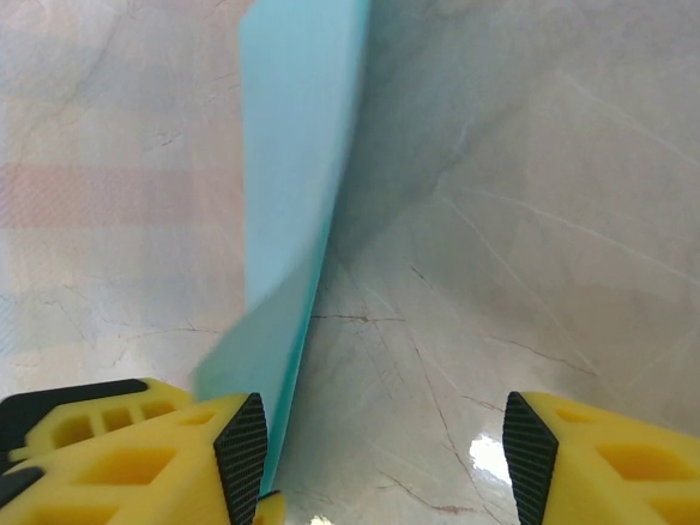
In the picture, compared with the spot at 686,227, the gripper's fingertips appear lower.
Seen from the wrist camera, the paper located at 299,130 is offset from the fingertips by 26 millimetres to the left.
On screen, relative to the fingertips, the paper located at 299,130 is higher.
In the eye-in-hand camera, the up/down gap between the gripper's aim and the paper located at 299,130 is 38 millimetres up.
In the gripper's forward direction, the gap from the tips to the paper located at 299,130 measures 80 millimetres.
